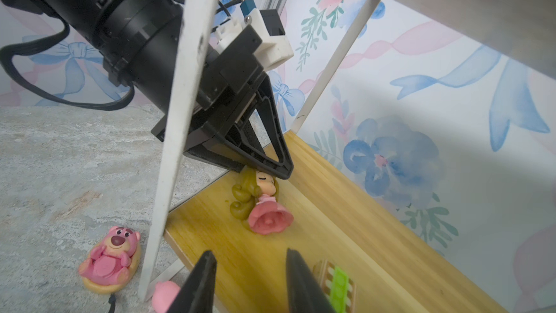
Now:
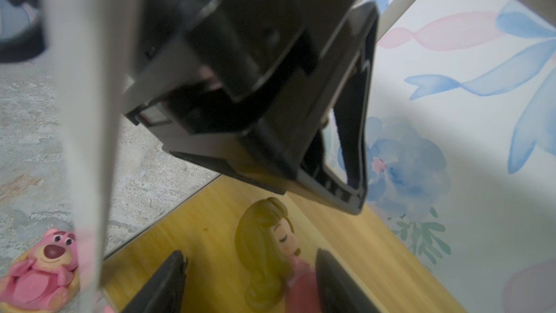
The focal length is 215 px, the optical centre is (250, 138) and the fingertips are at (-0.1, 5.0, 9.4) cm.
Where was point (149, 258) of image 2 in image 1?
[191, 216]
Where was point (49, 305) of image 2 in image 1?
[117, 280]
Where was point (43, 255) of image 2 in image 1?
[110, 243]
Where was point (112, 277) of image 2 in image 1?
[170, 224]
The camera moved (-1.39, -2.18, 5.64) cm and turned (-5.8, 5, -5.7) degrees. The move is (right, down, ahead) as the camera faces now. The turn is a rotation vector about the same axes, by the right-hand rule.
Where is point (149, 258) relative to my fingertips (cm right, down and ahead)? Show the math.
Same point in image 1: (191, 216)
Lens distortion: small
Without the rotation = (191, 216) rotated by (5.8, -5, 5.7) degrees = (166, 187)
Shift in y = 187 - 258 = -71 px
Pixels from centre = 187 - 138 = 49 px
Depth = (focal length · move down - pixels from centre · move ahead) / shift = (215 · (-2.18) - 49 · 5.64) / (-71) = (-468.7 - 276.36) / (-71) = -745.06 / (-71) = 10.5 cm
Right of the camera ≈ -4.9 cm
Down from the camera ≈ 5.5 cm
From the fingertips = (right, down, depth) - fingertips = (-4.9, 5.5, 10.5) - (-0.1, 5.0, 9.4) = (-4.8, 0.5, 1.1) cm
Would the fingertips close on that exact spot? maybe
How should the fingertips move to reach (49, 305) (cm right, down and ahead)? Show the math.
Same point in image 1: (117, 280)
Lens distortion: small
Without the rotation = (117, 280) rotated by (5.8, -5, 5.7) degrees = (86, 244)
Shift in y = 244 - 305 = -61 px
Pixels from centre = 244 - 138 = 106 px
Depth = (focal length · move down - pixels from centre · move ahead) / shift = (215 · (-2.18) - 106 · 5.64) / (-61) = (-468.7 - 597.84) / (-61) = -1066.54 / (-61) = 17.5 cm
Right of the camera ≈ -16.3 cm
Down from the camera ≈ 12.8 cm
From the fingertips = (right, down, depth) - fingertips = (-16.3, 12.8, 17.5) - (-0.1, 5.0, 9.4) = (-16.2, 7.8, 8.1) cm
Would the fingertips close on that exact spot? no
